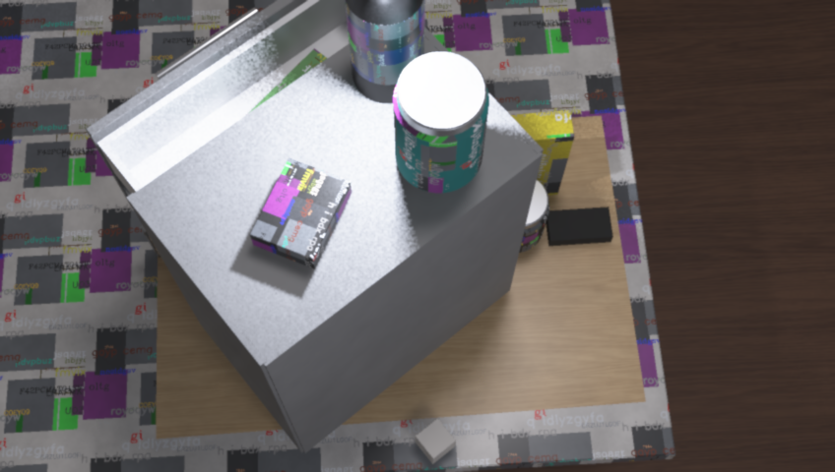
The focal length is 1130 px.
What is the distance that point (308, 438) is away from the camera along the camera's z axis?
1.414 meters

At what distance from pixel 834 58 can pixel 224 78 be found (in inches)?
71.34

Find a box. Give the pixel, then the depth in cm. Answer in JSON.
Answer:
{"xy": [579, 226], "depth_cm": 156.3}

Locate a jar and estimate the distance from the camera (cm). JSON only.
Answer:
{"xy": [440, 122], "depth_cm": 101.7}

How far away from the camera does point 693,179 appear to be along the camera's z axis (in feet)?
8.172

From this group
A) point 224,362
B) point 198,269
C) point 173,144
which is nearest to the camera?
point 198,269

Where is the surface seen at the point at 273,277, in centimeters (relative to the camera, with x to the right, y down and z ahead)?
(-14.1, 4.1, 110.6)

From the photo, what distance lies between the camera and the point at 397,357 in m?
1.405

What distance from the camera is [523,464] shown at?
1467mm

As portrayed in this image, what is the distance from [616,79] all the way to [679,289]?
0.840m

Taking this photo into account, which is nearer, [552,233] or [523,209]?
[523,209]

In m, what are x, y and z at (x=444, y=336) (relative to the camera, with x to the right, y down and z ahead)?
(0.036, 0.134, 1.496)

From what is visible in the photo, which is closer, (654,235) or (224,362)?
(224,362)

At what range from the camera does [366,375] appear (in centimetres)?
136.8

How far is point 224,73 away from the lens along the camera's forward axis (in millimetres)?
1239

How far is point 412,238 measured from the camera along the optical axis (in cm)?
112.2

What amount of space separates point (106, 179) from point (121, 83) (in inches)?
6.19

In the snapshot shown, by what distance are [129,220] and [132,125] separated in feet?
1.358

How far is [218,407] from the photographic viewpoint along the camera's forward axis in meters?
1.488
